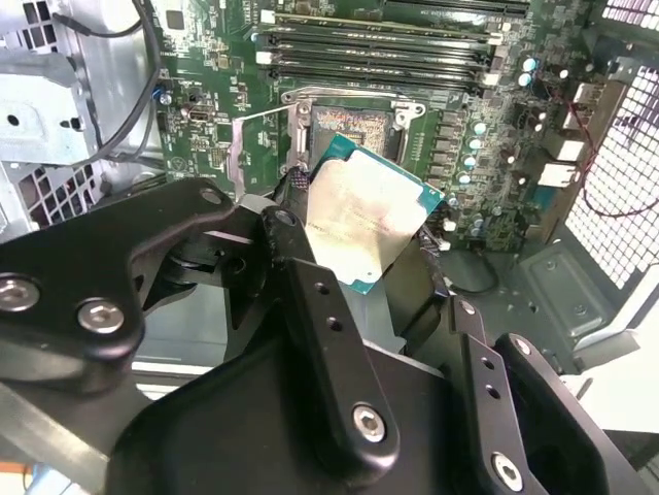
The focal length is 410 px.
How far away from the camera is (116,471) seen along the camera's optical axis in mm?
51

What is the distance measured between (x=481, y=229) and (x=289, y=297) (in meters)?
0.300

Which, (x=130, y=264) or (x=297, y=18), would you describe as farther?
(x=297, y=18)

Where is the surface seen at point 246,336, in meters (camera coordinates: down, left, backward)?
(0.022, 0.019, -0.097)

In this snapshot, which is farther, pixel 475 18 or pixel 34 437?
pixel 475 18

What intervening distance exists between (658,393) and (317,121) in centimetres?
27.5

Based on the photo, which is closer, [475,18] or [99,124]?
[475,18]

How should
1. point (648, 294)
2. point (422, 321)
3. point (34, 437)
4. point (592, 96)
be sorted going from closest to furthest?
1. point (34, 437)
2. point (422, 321)
3. point (648, 294)
4. point (592, 96)

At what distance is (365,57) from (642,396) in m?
0.272

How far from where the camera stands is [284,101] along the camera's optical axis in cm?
28.9

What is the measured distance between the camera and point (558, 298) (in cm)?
26.9

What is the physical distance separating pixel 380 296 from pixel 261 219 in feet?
0.687

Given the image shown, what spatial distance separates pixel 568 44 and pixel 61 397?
323mm

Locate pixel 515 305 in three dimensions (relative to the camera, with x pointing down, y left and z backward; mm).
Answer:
(45, -141, -305)

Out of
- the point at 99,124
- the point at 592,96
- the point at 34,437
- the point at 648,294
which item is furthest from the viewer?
the point at 99,124

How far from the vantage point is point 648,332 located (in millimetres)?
227

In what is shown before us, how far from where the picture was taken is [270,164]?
1.047 feet

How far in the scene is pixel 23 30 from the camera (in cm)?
24.4

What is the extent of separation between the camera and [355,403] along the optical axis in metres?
0.063

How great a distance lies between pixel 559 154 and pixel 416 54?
0.393 ft

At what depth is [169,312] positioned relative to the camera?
10.76 inches

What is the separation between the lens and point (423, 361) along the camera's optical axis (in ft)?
0.358

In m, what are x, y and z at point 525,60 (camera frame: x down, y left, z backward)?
(-0.122, -0.131, -0.267)
